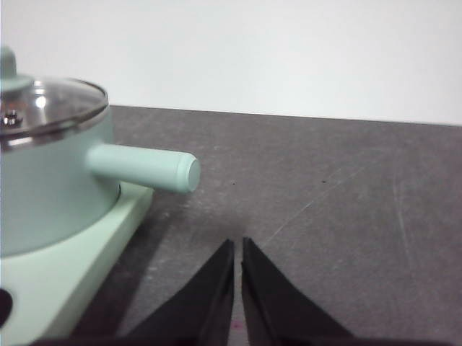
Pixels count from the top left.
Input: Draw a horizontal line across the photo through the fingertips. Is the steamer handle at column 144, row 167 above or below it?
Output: above
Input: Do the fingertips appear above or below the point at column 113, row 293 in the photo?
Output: above
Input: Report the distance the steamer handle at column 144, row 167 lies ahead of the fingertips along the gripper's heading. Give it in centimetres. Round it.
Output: 12 cm
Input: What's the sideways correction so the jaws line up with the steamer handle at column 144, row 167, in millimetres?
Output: 70 mm left
